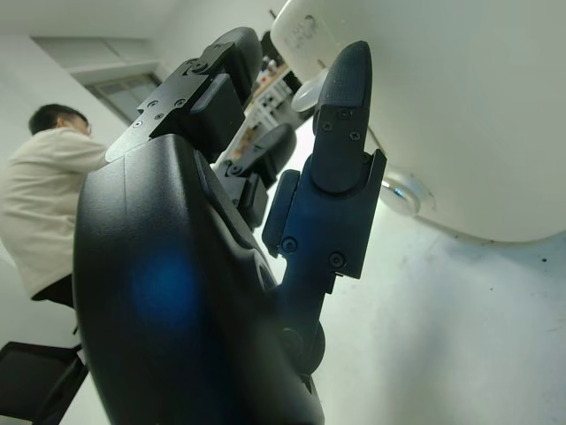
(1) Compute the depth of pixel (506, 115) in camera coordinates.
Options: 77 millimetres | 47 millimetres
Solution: 77 millimetres
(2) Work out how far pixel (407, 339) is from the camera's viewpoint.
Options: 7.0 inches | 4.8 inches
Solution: 4.8 inches
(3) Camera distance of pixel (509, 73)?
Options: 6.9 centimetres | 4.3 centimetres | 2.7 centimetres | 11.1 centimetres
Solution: 6.9 centimetres
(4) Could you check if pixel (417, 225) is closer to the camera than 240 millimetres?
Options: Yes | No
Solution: Yes
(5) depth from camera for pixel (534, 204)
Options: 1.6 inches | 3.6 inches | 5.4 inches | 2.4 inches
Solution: 3.6 inches
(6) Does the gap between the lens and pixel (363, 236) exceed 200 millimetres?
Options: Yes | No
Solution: No
